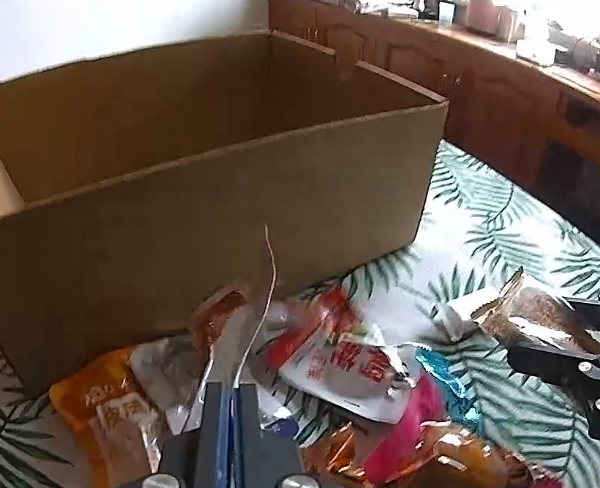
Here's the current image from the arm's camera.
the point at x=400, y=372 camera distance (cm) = 22.6
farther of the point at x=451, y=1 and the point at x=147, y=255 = point at x=451, y=1
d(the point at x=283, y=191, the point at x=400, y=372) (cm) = 11.5
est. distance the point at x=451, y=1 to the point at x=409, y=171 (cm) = 170.9
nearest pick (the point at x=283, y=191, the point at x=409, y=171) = point at x=283, y=191
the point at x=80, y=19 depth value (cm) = 162.1
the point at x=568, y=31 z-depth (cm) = 131.8
